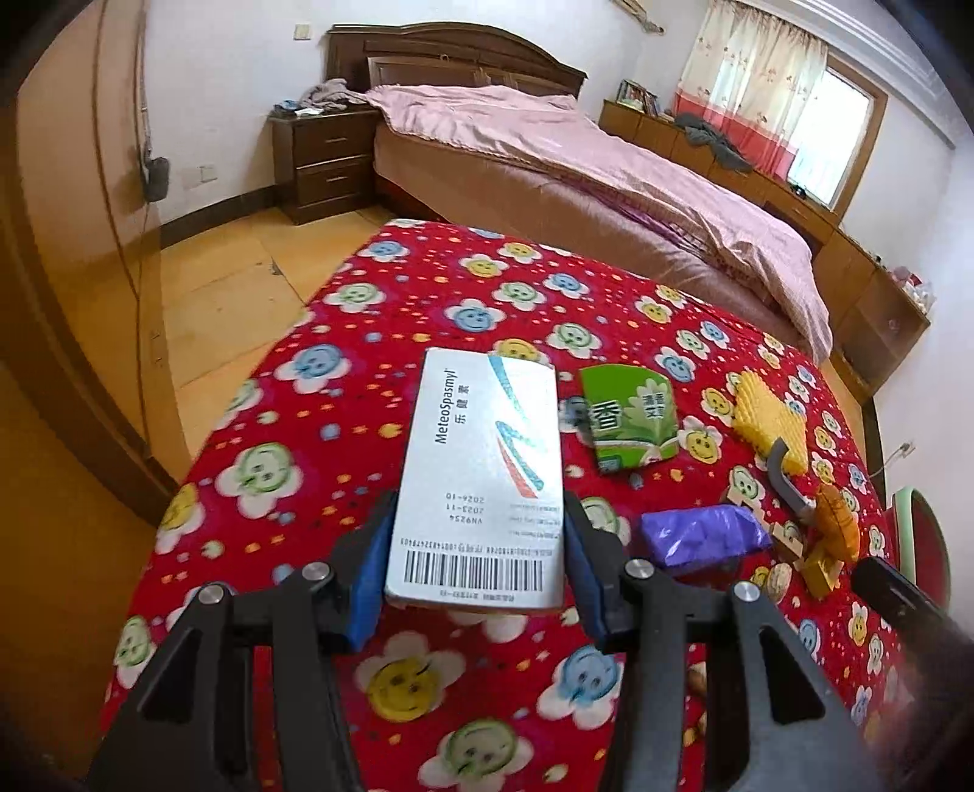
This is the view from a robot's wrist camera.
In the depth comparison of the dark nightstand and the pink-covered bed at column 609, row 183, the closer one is the pink-covered bed.
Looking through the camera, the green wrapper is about nineteen centimetres away.
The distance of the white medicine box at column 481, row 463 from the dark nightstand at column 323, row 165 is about one hundred seventy-one centimetres.
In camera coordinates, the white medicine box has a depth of eleven centimetres.
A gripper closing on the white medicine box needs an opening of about five centimetres.
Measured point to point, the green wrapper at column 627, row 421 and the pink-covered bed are ninety-six centimetres apart.
